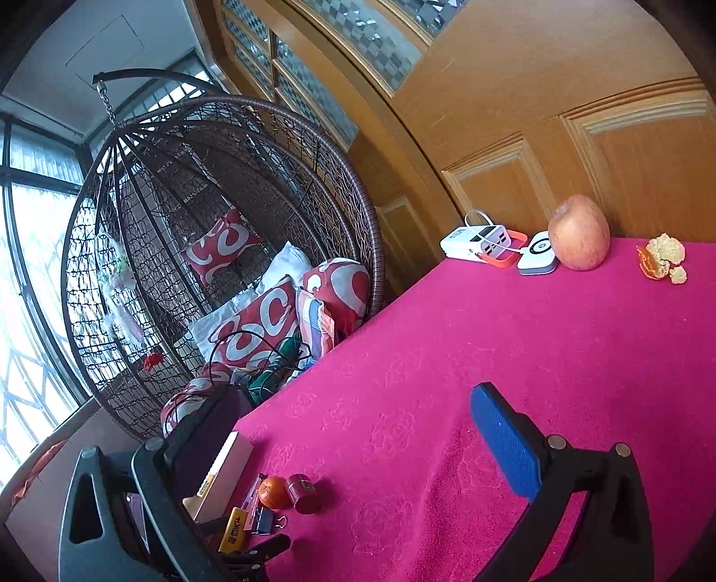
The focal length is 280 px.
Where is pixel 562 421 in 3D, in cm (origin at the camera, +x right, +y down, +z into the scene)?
(14.9, 8.5, 14.2)

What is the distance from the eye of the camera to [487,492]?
0.460 ft

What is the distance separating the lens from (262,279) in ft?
3.462

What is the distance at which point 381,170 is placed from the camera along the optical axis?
2.069 ft

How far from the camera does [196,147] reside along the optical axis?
73.2 centimetres

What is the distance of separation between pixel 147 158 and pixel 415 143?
86.7 cm

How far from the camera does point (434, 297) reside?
43.9 cm

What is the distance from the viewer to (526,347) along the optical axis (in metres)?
0.226

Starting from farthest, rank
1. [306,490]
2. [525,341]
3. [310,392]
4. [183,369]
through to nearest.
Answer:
[183,369]
[310,392]
[525,341]
[306,490]

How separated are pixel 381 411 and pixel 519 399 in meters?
0.155

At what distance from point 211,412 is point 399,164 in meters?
0.595

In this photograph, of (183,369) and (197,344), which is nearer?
(183,369)

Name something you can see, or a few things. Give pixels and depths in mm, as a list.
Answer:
- wicker hanging chair (224,224): 934 mm
- apple (580,233): 208 mm
- white power bank (479,240): 407 mm

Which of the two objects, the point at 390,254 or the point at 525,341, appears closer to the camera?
the point at 525,341

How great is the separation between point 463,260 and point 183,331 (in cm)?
101.6

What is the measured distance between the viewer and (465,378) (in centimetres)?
25.4

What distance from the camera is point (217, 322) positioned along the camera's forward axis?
3.161 feet

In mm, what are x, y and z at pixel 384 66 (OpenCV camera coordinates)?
(58, -476, 403)
